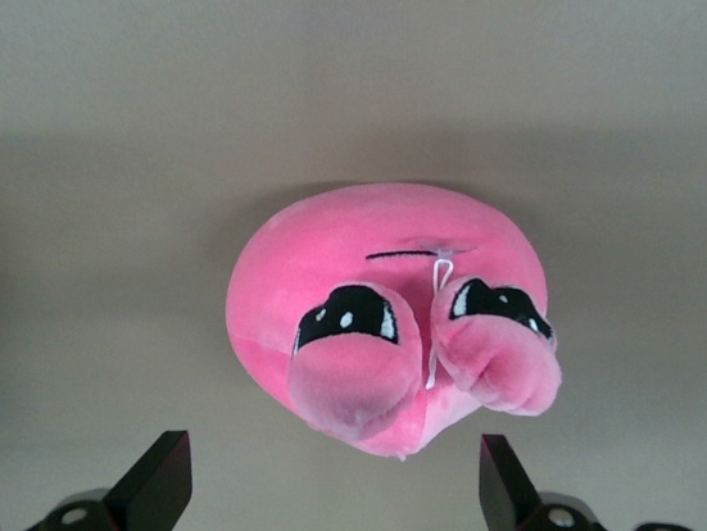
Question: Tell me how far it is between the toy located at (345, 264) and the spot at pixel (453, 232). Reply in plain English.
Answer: About 2.2 inches.

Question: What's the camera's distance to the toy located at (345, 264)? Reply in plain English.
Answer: Roughly 8.9 inches from the viewpoint.

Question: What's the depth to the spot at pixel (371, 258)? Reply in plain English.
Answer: Estimated at 8.9 inches.

